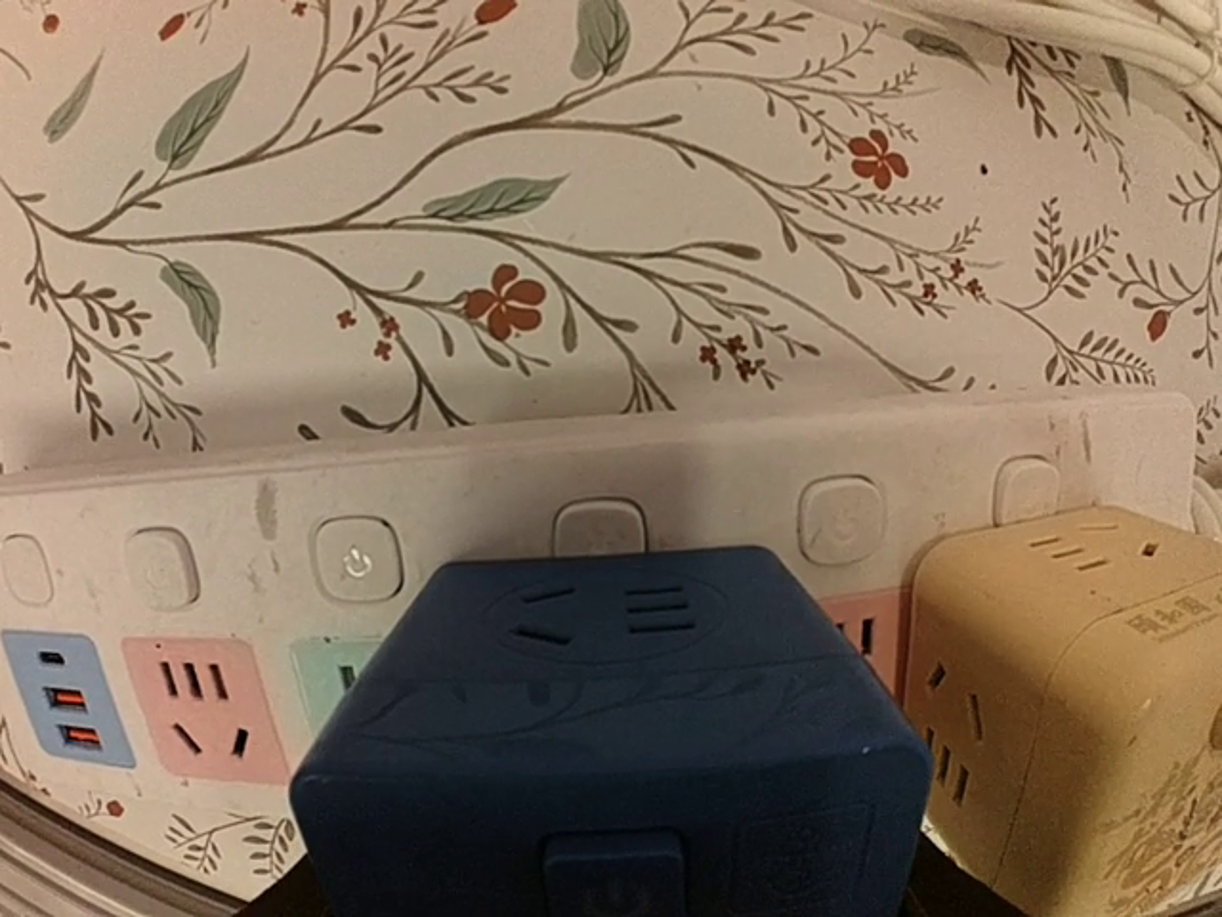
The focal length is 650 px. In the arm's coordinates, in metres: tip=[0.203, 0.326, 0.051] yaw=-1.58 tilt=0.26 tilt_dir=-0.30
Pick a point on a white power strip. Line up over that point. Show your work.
White power strip: pixel (226, 581)
Spot straight below the gripper: (602, 650)
Gap right in the image ≈ -0.069 m
Gap up in the image ≈ 0.029 m
Image right, in the arm's axes = (cos(yaw), sin(yaw)) = (cos(-1.58), sin(-1.58)) = (-0.009, -1.000)
Image up, in the arm's axes = (-sin(yaw), cos(yaw)) = (1.000, -0.009)
Move = gap right × image right + gap up × image up = -0.069 × (-0.009, -1.000) + 0.029 × (1.000, -0.009) = (0.030, 0.069) m
Goal = tip + move = (0.203, 0.326) + (0.030, 0.069) = (0.233, 0.395) m
Distance to move = √(0.030² + 0.069²) = 0.075 m
Lined up to begin with (within 0.02 m)? 0.075 ≥ 0.02, so no
